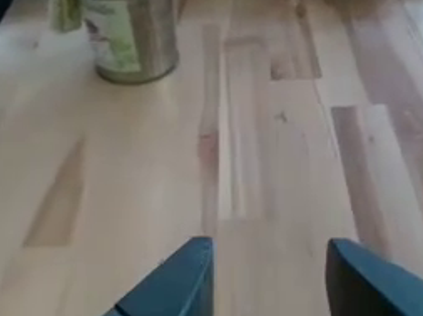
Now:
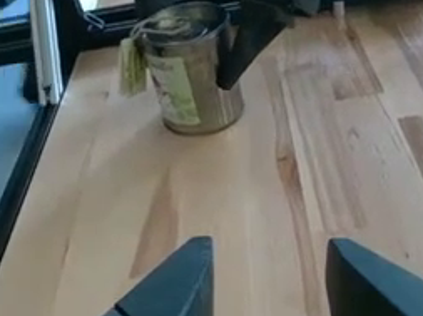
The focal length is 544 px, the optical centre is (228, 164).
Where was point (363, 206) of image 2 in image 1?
[277, 196]
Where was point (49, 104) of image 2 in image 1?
out of view
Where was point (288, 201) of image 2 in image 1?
[202, 182]
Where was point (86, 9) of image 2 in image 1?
out of view
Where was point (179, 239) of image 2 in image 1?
[81, 212]
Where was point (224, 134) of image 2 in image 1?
[150, 103]
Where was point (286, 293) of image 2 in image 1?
hidden
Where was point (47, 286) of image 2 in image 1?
out of view
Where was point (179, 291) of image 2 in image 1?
on the gripper
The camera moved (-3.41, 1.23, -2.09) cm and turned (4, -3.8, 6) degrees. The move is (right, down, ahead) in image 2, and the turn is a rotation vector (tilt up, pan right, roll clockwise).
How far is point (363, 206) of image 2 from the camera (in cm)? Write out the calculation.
In image 1: (277, 196)
Lens distortion: small
Corrected for the turn = (277, 196) rotated by (-4, 3.8, -6) degrees = (319, 227)
Parallax in x = 319 - 363 = -44 px
Pixels from centre = 319 - 228 = 91 px
Depth = (focal length · move right - pixels from centre · move ahead) / parallax = (544 · (-3.41) - 91 · (-2.09)) / (-44) = (-1855.04 - (-190.19)) / (-44) = -1664.85 / (-44) = 37.8 cm
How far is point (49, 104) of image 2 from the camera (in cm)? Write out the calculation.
In image 1: out of view, so can't triangulate
Depth ≈ 56.3 cm
